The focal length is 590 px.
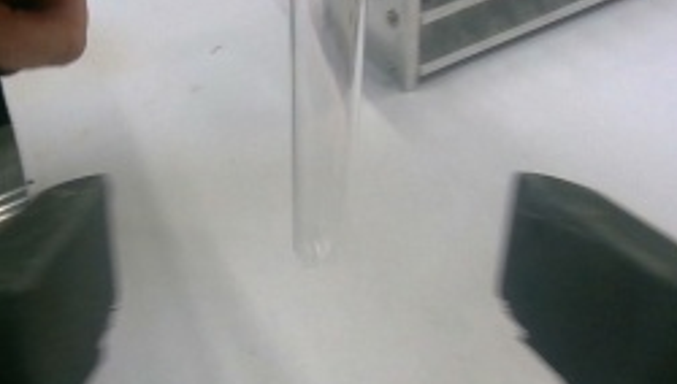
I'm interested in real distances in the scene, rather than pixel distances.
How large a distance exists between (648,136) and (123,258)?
240 mm

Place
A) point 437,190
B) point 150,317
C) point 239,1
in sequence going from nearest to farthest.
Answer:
point 150,317 → point 437,190 → point 239,1

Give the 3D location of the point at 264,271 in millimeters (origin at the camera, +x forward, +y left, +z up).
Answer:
(242, 32, -33)

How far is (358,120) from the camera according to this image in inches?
11.98

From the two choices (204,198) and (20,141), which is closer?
(204,198)

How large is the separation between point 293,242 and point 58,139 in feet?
0.553

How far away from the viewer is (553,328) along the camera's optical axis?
0.095 metres

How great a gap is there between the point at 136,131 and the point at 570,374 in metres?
0.273

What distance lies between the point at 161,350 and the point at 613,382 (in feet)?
0.576

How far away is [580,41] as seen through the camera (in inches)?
13.13

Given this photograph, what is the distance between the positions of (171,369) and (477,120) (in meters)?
0.184

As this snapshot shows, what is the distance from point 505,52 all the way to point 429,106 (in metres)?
0.059

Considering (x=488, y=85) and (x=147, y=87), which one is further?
(x=147, y=87)

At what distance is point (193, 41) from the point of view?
1.218 feet

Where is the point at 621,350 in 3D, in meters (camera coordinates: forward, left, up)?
(0.083, -0.038, -0.021)

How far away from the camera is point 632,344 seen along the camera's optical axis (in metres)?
0.081

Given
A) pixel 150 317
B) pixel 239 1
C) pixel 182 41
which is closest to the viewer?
pixel 150 317

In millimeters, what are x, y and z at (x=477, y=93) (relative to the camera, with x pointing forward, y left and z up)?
(310, -69, 50)

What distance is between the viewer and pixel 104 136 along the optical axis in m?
0.314

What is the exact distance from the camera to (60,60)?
173mm

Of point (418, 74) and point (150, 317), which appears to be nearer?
point (150, 317)

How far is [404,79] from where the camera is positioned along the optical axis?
0.313 meters

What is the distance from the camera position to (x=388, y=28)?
0.308 m
